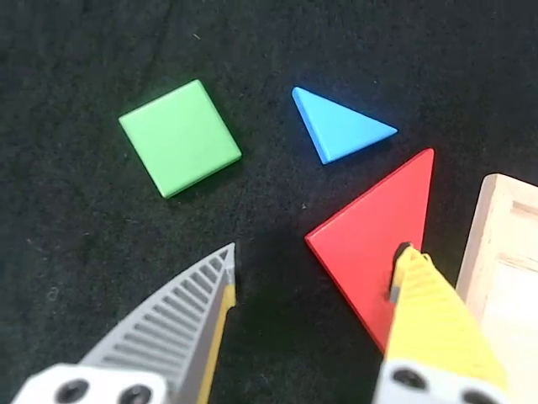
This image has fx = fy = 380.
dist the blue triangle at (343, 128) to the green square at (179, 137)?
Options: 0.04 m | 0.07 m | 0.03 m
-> 0.07 m
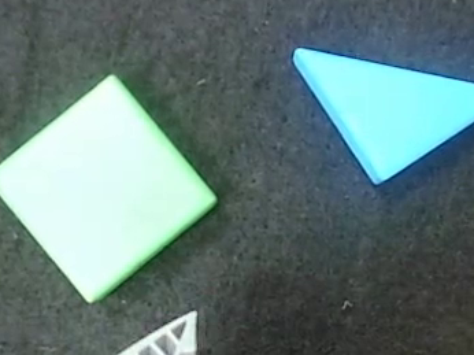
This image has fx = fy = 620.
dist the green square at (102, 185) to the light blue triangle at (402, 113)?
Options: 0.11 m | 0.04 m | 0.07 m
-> 0.07 m
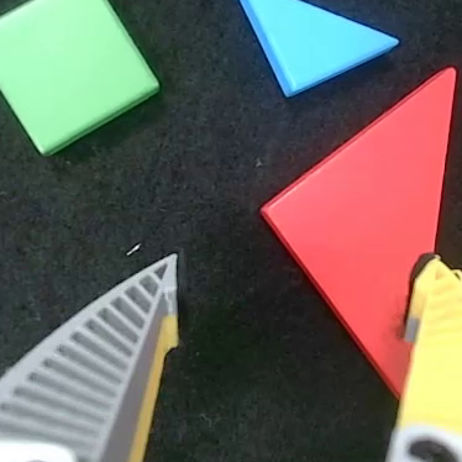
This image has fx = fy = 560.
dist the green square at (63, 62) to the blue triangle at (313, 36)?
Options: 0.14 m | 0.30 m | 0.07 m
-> 0.07 m
